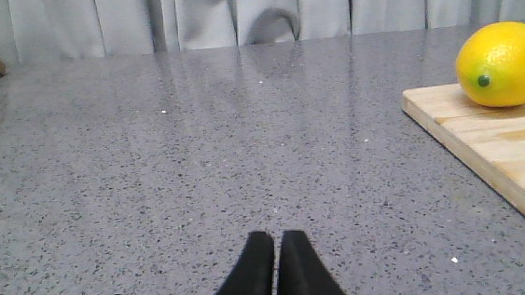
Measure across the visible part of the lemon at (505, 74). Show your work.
Actual size ≈ 6.4 cm
Endpoints: (505, 21), (505, 106)
Size in pixels = 106 - 21 = 85 px
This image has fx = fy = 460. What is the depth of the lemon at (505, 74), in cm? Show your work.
Distance = focal length · actual size / size in pixels = 460 · 6.4 / 85 = 34.6 cm
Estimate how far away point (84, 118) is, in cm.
46.6
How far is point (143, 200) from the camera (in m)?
0.307
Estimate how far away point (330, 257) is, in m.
0.240
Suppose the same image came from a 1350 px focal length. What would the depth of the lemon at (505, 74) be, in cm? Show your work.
Distance = focal length · actual size / size in pixels = 1350 · 6.4 / 85 = 101.6 cm
